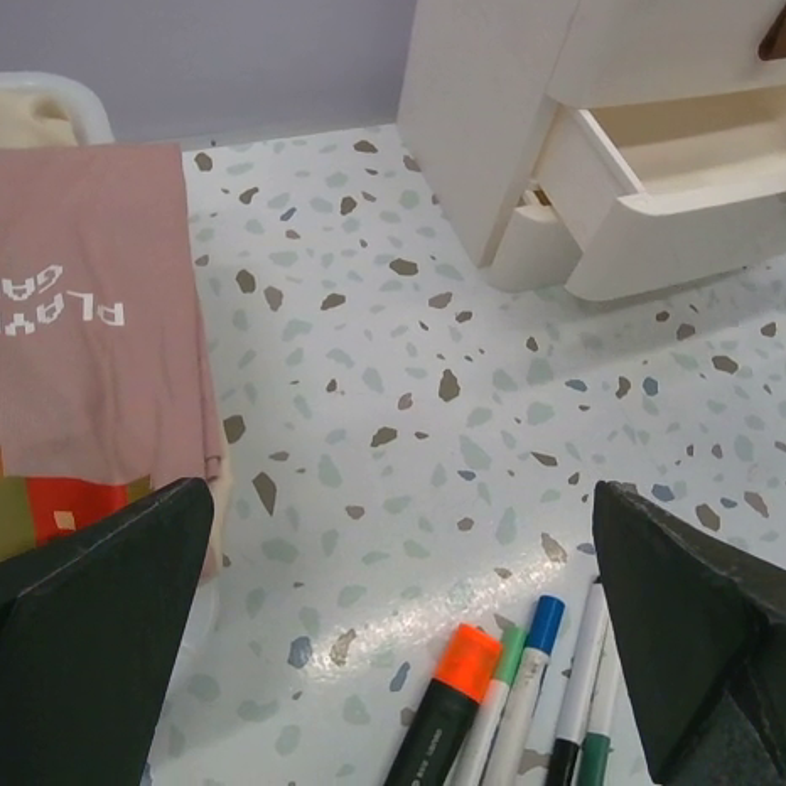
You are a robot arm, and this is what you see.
For the blue-capped marker at pixel (510, 748), what's the left/right correction for the gripper?

right 1.8 inches

how far from the orange marker at pixel (446, 714) are the gripper tips right now

around 8.8 inches

From the camera, how far is the blue-capped marker at pixel (510, 748)?

around 12.9 inches

